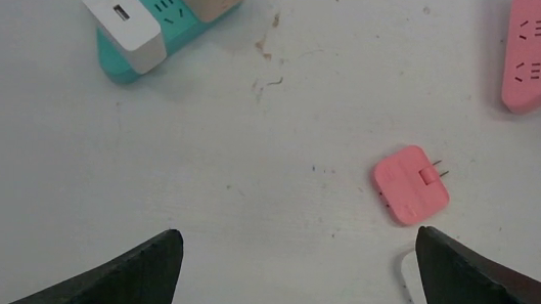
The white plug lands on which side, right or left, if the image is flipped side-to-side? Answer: right
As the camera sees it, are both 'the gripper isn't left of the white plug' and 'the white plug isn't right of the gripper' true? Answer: yes
